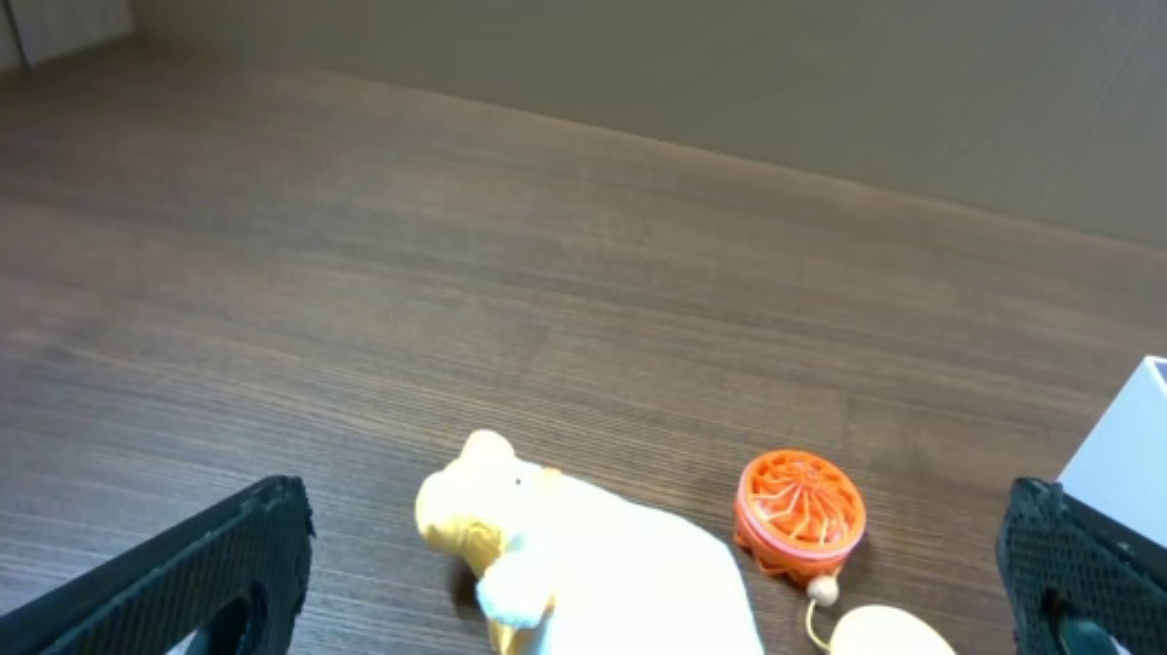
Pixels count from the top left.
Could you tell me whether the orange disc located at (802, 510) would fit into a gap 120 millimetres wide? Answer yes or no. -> yes
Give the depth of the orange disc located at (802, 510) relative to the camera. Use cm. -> 28.5 centimetres
